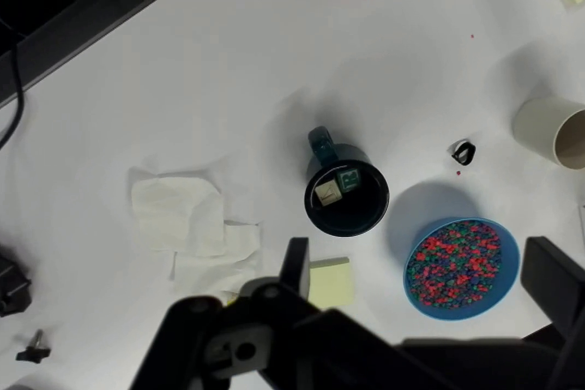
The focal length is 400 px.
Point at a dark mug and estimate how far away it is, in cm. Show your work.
Position in the image: (346, 210)
Edge pixels: (307, 180), (387, 185)
Size in pixels = √((387 − 307)² + (185 − 180)²) = 80 px
True size ≈ 9.6 cm
Depth = focal length × true size ÷ size in pixels = 400 × 9.6 ÷ 80 = 48.0 cm
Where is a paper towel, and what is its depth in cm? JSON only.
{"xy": [180, 219], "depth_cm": 57.2}
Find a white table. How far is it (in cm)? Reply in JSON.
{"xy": [210, 109], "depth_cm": 51.8}
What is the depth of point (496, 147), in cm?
58.4
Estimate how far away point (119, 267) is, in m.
0.595
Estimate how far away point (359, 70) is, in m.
0.519
